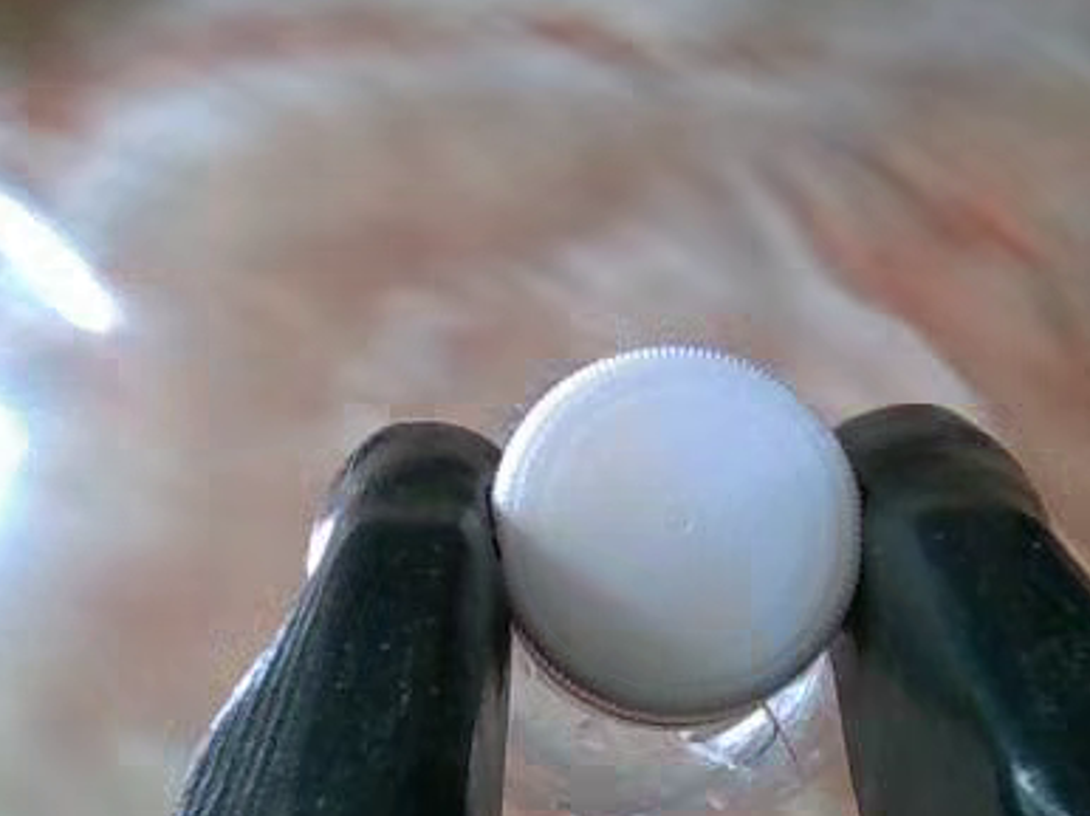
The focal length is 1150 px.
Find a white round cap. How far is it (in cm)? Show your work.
Pixel: (673, 495)
Endpoints: (676, 348), (676, 718)
Span in pixels = 718 − 348 = 370 px
True span ≈ 2.9 cm
Distance = focal length × true span / span in pixels = 1150 × 2.9 / 370 = 9.0 cm
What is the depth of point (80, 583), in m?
0.311
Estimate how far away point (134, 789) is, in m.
0.278
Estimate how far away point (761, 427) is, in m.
0.088
